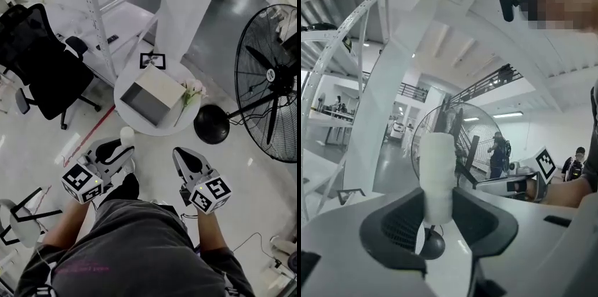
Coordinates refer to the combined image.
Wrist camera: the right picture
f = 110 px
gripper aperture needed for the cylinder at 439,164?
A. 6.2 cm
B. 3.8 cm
B.
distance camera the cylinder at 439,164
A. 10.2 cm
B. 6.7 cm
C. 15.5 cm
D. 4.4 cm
A.
